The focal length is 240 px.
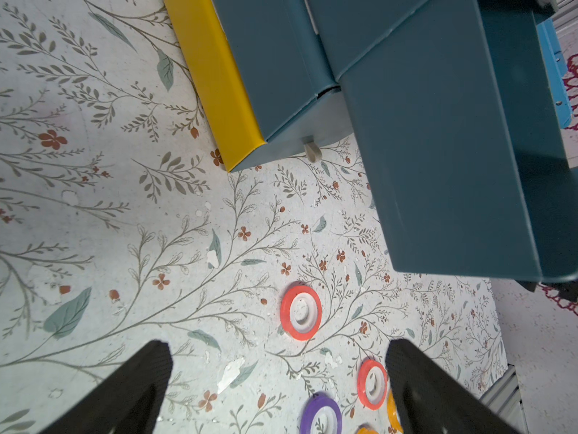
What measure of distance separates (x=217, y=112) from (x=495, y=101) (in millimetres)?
203

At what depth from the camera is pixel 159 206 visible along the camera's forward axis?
0.210 meters

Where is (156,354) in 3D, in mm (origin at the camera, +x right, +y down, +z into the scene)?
(-46, 45, 84)

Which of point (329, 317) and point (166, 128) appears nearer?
point (166, 128)

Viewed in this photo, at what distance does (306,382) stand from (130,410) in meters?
0.239

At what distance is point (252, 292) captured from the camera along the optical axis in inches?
9.71

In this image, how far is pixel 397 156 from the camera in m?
0.118

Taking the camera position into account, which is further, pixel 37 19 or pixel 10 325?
pixel 37 19

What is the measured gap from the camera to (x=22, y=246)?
15.8 cm

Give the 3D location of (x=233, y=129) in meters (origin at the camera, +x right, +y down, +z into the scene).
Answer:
(-0.049, -0.071, 0.210)

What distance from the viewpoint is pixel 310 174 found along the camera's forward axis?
317mm

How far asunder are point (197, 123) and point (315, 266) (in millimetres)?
199

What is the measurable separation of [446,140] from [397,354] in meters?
0.081

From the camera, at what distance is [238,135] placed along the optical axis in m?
0.207

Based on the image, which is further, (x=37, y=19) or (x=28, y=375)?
(x=37, y=19)

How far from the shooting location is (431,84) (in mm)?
99

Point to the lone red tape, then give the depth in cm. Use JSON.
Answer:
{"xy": [300, 311], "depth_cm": 27.6}

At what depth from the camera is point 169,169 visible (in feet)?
0.720
